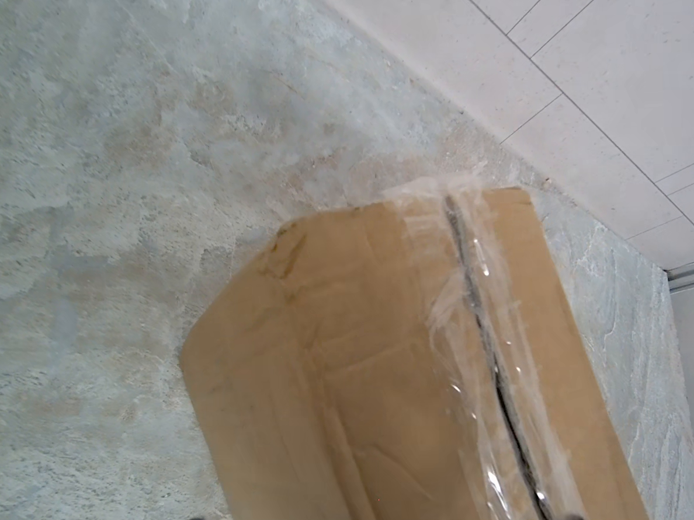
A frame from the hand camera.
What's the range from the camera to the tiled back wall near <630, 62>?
Depth: 404 mm.

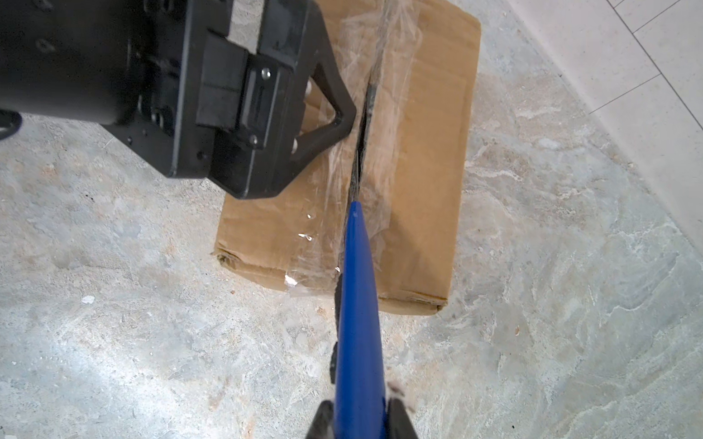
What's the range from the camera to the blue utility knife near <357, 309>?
Depth: 98 mm.

